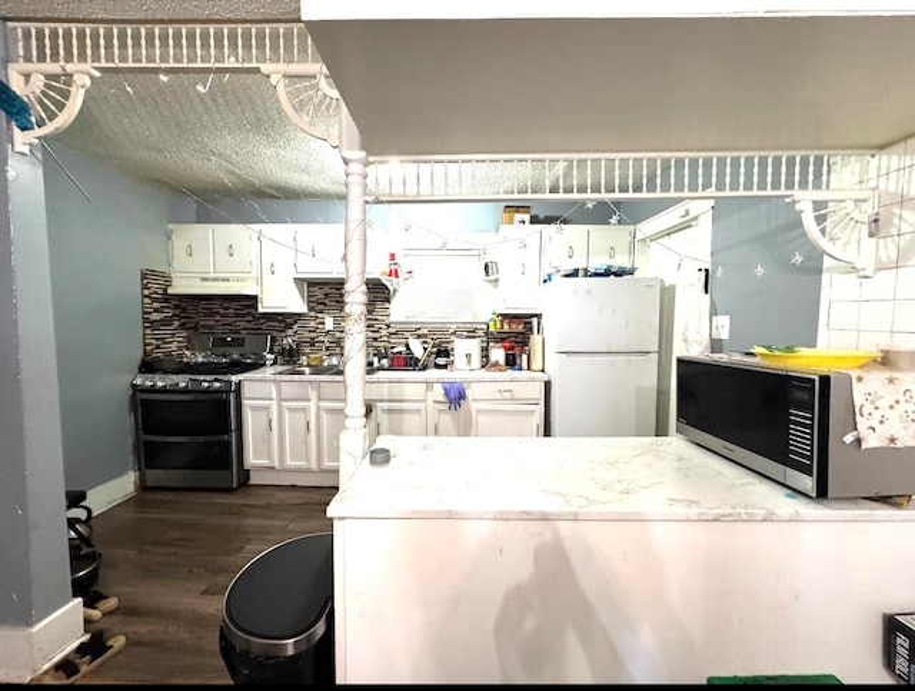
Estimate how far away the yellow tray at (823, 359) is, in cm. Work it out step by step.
Endpoints: (752, 351), (878, 357)
Real size ≈ 32.7 cm
Apparent size = √((878 − 752)² + (357 − 351)²) = 126 px
Focal length ≈ 410 px
Distance = focal length × real size / apparent size = 410 × 32.7 / 126 = 106.4 cm
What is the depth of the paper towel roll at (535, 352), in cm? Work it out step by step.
Endpoints: (536, 334), (536, 371)
Real size ≈ 29.1 cm
Apparent size = 371 − 334 = 37 px
Distance = focal length × real size / apparent size = 410 × 29.1 / 37 = 322.5 cm
